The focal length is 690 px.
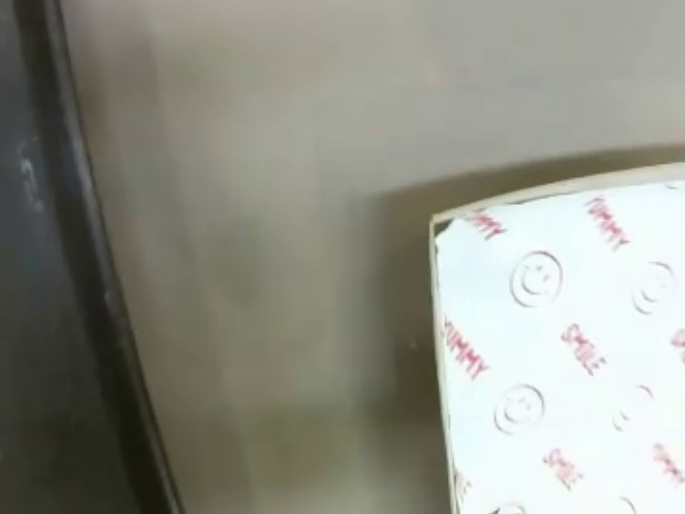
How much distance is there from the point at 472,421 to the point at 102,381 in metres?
0.118

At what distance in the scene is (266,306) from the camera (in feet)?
0.657

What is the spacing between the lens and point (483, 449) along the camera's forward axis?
22.2 centimetres

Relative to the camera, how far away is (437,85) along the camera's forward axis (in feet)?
0.642

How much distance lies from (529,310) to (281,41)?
0.112m

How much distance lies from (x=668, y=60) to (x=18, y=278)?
21.3 centimetres

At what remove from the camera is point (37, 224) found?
17.9cm

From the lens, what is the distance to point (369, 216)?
0.200 m

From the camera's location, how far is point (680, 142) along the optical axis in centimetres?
21.3

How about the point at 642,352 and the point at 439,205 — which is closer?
the point at 439,205

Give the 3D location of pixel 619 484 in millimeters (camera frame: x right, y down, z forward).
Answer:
(105, 83, 236)

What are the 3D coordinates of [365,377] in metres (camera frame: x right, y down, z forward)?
(0.007, 0.037, 0.210)

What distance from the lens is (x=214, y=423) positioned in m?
0.205

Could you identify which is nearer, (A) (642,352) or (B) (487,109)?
(B) (487,109)

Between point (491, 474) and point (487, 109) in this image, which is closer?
point (487, 109)

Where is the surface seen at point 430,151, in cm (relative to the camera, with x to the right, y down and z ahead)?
(2.6, -3.1, 19.9)

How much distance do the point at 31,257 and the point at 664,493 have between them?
0.791 feet

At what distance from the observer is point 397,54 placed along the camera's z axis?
19.2cm

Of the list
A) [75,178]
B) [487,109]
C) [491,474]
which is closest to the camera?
[75,178]

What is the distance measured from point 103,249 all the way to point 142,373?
0.039 metres

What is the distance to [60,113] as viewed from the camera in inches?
6.91

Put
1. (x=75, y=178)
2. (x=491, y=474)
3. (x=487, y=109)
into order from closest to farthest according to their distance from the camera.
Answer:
(x=75, y=178)
(x=487, y=109)
(x=491, y=474)

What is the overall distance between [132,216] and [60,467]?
8.1cm
